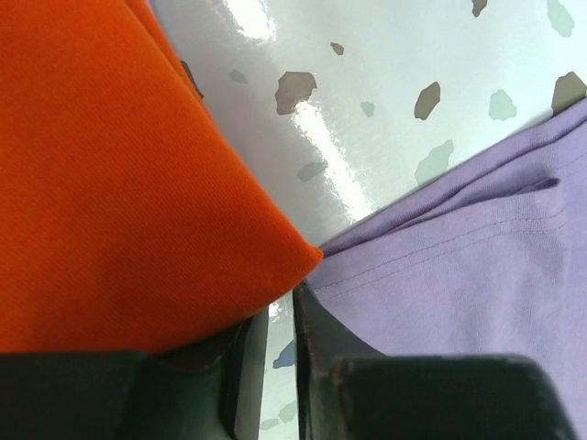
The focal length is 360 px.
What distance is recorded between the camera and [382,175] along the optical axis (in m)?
0.142

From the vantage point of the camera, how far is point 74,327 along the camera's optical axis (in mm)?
90

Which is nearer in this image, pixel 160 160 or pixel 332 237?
pixel 160 160

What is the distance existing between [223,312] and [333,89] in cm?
8.5

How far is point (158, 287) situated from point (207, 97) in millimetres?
67

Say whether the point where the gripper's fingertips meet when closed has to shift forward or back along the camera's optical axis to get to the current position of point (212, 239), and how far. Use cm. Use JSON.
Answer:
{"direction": "back", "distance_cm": 5.0}

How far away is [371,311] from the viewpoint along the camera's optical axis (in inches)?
6.51

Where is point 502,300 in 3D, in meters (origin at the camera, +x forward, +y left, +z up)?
(0.174, -0.099, -0.038)

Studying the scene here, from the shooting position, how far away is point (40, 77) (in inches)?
3.46

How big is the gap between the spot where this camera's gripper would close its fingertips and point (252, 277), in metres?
0.046

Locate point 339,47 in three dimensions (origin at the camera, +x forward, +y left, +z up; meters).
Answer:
(0.122, -0.014, 0.060)

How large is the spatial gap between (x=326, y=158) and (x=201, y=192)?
56 mm

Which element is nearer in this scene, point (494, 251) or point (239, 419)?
point (239, 419)

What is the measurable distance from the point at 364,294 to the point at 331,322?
0.071 metres

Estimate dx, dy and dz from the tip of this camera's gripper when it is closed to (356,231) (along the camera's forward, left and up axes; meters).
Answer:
(0.001, -0.032, 0.021)

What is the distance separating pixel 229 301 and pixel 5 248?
0.188ft

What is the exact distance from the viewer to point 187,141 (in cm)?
9.6

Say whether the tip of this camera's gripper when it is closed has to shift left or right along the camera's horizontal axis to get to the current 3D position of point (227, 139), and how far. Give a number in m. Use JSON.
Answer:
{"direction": "left", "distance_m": 0.018}

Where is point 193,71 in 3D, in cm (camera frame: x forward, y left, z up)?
(11.9, 3.5, 5.1)

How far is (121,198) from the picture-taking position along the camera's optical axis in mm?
91

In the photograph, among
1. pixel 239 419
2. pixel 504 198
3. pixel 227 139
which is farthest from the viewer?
pixel 504 198

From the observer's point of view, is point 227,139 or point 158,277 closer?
point 158,277

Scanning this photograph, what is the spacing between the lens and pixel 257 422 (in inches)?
4.33

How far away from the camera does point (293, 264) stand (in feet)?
0.361

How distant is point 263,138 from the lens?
0.130 metres

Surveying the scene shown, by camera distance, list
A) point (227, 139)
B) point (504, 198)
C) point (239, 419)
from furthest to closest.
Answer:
point (504, 198) > point (227, 139) > point (239, 419)

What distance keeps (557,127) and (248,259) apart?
0.442ft
